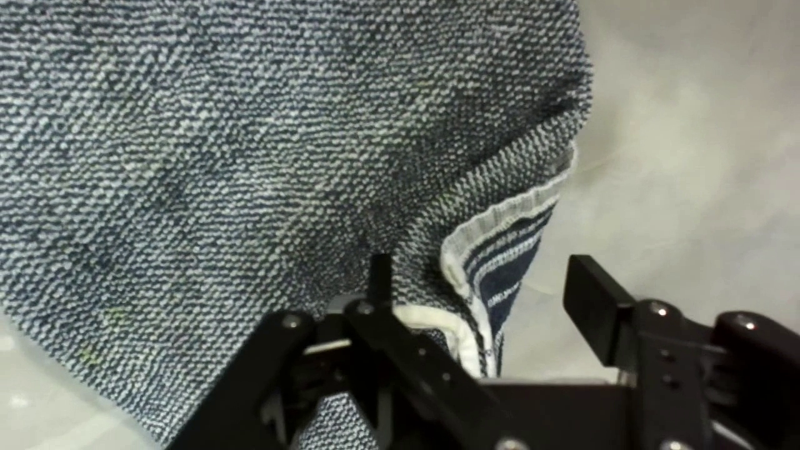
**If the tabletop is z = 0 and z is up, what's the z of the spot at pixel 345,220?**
3.3 cm.

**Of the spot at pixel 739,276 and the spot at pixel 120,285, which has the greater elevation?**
The spot at pixel 120,285.

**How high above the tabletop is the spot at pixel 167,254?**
2.4 cm.

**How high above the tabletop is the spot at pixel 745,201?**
0.0 cm.

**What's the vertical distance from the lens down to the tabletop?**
20.1 cm.

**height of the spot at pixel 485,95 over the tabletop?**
3.1 cm.

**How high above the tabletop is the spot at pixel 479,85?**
3.1 cm.

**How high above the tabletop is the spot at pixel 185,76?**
2.2 cm.

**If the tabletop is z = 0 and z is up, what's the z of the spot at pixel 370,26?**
2.2 cm.

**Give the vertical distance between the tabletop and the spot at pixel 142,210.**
2.4 cm.

